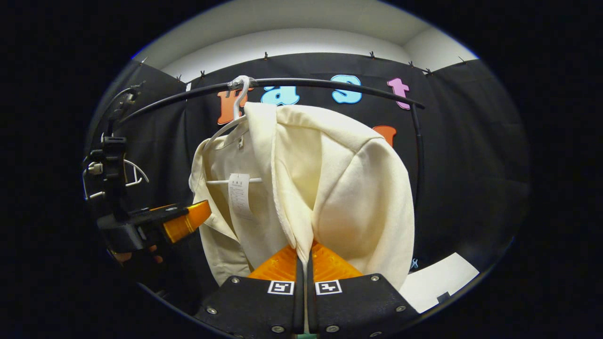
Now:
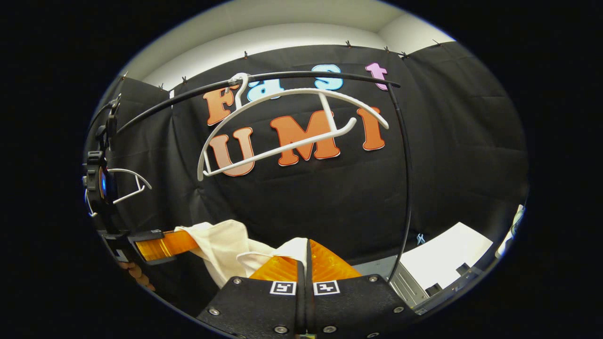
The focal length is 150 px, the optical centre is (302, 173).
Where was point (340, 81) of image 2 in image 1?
[359, 94]
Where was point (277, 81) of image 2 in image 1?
[293, 87]
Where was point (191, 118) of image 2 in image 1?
[203, 115]
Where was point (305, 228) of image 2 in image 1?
hidden
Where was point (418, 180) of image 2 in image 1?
[424, 204]
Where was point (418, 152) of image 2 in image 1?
[429, 176]
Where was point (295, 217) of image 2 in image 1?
hidden
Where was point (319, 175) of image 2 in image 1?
hidden
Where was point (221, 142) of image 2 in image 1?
hidden
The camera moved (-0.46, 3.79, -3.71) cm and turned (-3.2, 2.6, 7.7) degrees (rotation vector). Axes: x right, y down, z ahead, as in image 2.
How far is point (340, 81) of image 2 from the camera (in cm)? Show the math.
Match in image 1: (359, 94)
Lens distortion: too large to triangulate
Depth by eye ≈ 80.6 cm
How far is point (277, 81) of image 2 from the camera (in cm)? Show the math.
Match in image 1: (293, 87)
Lens distortion: too large to triangulate
Depth by eye ≈ 81.9 cm
